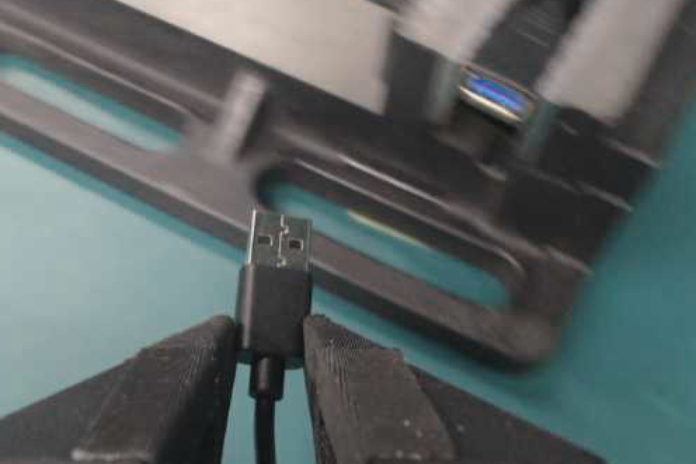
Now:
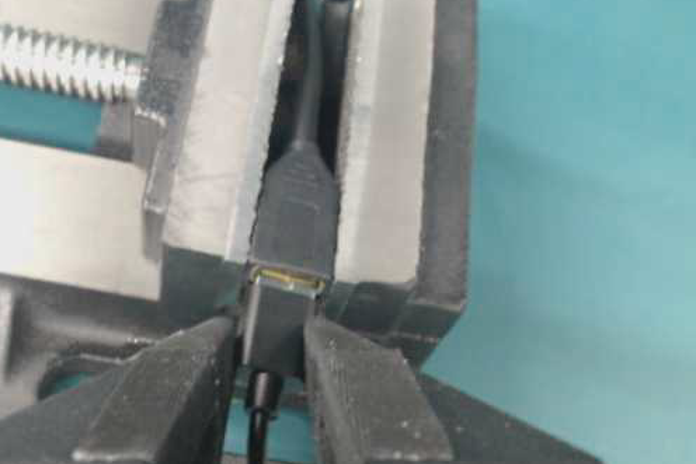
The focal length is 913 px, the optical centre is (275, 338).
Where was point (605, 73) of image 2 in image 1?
out of view
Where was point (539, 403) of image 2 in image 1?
out of view
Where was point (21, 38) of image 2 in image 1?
out of view
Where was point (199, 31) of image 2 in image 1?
out of view
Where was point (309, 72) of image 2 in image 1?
out of view
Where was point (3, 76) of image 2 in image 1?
out of view
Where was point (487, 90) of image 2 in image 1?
out of view
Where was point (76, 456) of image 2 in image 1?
on the gripper
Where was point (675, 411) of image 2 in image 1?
out of view
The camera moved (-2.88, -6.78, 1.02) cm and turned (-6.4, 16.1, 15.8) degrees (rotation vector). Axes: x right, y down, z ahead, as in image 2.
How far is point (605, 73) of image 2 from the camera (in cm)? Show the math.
Match in image 1: out of view, so can't triangulate
Estimated depth ≈ 30.6 cm
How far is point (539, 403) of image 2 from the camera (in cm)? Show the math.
Match in image 1: out of view, so can't triangulate
Estimated depth ≈ 24.3 cm
